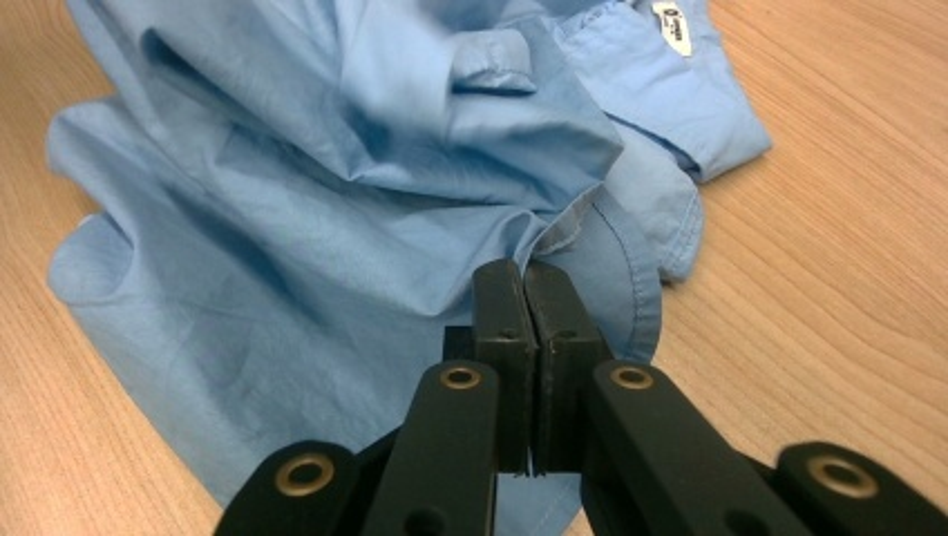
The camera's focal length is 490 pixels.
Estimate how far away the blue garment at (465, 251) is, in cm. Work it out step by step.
Real size ≈ 21.4 cm
Edge pixels: (59, 251), (696, 251)
Apparent size = 696 - 59 = 637 px
Distance = focal length · real size / apparent size = 490 · 21.4 / 637 = 16.5 cm
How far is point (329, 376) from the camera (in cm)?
14.5
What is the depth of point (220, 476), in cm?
12.9
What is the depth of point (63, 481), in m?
0.14
